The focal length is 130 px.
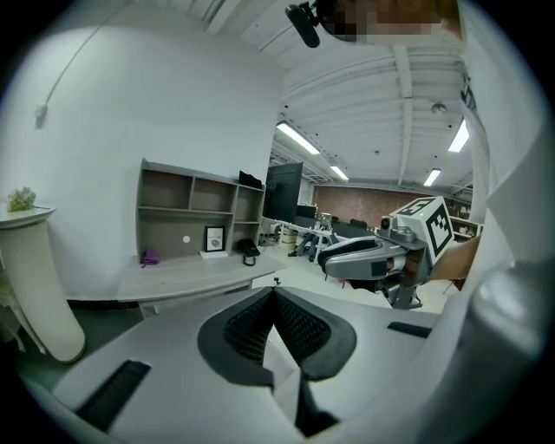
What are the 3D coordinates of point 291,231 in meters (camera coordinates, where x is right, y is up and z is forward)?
(0.453, -0.256, 3.687)

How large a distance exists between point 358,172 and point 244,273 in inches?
206.34

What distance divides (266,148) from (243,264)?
3.470ft

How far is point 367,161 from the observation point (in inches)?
126.97

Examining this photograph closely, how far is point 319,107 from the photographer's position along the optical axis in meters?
1.725

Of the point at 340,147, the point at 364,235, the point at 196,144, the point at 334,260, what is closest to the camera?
the point at 334,260

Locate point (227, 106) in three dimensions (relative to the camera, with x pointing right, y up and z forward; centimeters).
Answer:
(-38.3, 92.5, 80.2)

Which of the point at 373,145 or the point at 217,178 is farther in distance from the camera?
the point at 373,145

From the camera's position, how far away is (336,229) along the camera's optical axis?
8.414 ft

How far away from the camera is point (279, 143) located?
9.882 ft

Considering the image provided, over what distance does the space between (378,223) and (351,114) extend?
4.398 meters

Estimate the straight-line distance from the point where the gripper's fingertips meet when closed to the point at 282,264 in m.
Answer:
0.939

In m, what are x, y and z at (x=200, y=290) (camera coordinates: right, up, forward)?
(-0.357, -0.328, 0.531)

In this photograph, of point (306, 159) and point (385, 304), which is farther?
point (306, 159)

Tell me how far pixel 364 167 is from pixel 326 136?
213.6cm

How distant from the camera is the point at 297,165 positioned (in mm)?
1409

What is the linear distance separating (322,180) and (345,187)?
1.078 m

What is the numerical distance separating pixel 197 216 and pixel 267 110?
3.871 ft

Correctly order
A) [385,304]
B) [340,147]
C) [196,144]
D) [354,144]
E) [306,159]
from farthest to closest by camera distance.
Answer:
[306,159] → [340,147] → [354,144] → [385,304] → [196,144]

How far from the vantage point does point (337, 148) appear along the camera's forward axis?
2999mm

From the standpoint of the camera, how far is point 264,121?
1072 millimetres

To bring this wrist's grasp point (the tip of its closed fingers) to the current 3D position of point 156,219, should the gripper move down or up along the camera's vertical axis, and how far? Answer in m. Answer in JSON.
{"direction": "up", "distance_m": 0.068}

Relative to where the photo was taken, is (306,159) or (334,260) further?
(306,159)

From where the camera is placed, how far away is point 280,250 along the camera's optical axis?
11.592 ft

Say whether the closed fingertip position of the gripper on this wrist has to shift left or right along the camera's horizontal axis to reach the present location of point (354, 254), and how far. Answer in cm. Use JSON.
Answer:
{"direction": "right", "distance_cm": 8.3}

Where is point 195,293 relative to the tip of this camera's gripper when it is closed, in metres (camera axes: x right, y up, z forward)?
(-0.394, -0.291, 0.415)

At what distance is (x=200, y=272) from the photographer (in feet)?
2.200
